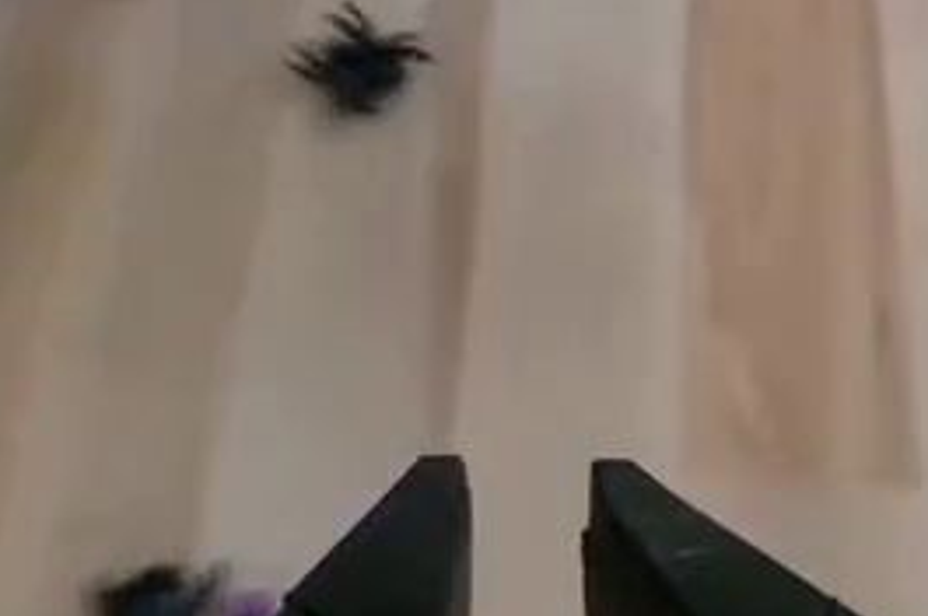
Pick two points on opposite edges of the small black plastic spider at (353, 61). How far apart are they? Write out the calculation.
Actual span ≈ 2.1 cm
Endpoints: (322, 93), (384, 31)
Span in the image = √((384 - 322)² + (93 - 31)²) = 88 px
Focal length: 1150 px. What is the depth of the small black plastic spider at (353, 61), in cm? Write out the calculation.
Depth = focal length · actual span / span in the image = 1150 · 2.1 / 88 = 27.4 cm
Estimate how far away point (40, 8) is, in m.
0.284
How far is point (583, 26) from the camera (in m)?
0.263
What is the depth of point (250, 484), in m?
0.221
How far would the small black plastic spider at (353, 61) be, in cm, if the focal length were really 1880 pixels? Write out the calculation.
Depth = focal length · actual span / span in the image = 1880 · 2.1 / 88 = 44.9 cm
